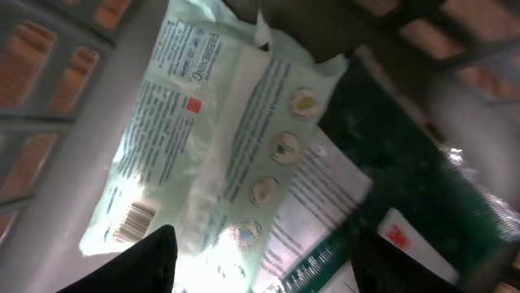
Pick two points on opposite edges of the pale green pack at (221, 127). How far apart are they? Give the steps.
Actual size: about 9.6 cm
Endpoints: (178, 241), (262, 22)
Size in the image = sqrt((262 - 178)^2 + (241 - 22)^2) = 235 px
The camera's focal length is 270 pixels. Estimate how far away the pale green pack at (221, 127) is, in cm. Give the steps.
Depth = focal length * actual size / size in the image = 270 * 9.6 / 235 = 11.0 cm
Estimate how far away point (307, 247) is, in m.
0.132
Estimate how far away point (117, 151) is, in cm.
11.6
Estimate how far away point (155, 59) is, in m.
0.108
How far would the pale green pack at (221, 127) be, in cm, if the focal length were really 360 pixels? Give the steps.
Depth = focal length * actual size / size in the image = 360 * 9.6 / 235 = 14.7 cm
